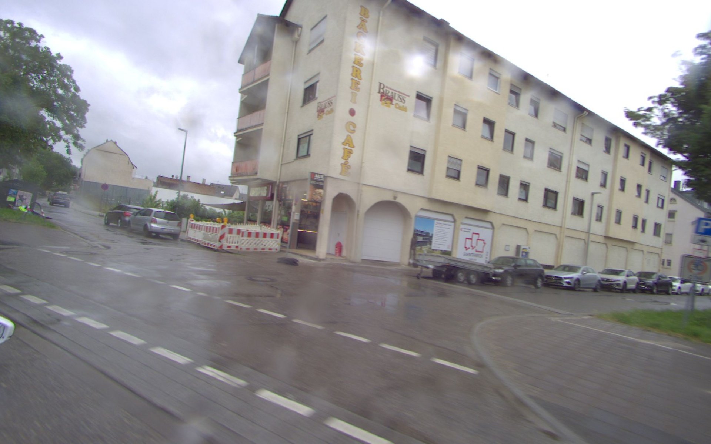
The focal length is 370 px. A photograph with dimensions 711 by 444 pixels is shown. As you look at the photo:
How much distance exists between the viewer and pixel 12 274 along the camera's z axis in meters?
6.14

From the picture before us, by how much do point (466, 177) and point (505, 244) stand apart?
594 cm

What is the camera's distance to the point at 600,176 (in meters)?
30.0

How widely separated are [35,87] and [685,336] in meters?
34.1

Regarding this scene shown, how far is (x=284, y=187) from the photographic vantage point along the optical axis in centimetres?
2065

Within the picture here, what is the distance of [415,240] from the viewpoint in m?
19.7

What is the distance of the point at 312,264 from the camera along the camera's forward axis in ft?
50.9

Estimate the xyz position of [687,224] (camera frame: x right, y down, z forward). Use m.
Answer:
(43.15, -0.91, 47.72)

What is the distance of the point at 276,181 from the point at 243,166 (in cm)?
304

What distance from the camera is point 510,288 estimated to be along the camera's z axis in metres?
16.9

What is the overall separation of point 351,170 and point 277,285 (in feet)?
31.4

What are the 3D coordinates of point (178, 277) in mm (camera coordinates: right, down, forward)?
(-3787, 924, 7752)

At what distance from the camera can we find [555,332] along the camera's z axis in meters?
7.51

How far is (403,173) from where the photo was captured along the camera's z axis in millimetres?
18643

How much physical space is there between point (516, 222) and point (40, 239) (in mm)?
24102

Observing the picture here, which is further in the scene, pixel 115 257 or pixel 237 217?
pixel 237 217

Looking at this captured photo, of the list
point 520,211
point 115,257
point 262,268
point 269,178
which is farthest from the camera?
point 520,211

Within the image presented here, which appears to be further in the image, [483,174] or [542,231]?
[542,231]

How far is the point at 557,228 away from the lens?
27017mm

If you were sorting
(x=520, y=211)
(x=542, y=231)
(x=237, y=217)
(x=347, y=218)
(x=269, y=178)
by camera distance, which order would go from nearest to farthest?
1. (x=347, y=218)
2. (x=269, y=178)
3. (x=520, y=211)
4. (x=542, y=231)
5. (x=237, y=217)

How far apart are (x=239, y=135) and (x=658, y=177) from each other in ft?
131

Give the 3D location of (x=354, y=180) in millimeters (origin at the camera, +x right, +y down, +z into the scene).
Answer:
(-127, -2305, 17086)

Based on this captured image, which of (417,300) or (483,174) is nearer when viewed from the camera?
(417,300)
